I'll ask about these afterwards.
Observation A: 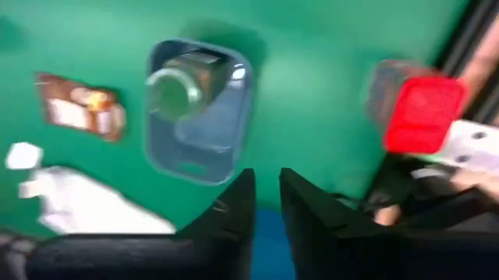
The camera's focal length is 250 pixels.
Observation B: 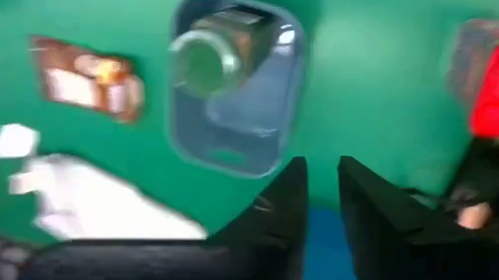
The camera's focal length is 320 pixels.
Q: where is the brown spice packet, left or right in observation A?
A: left
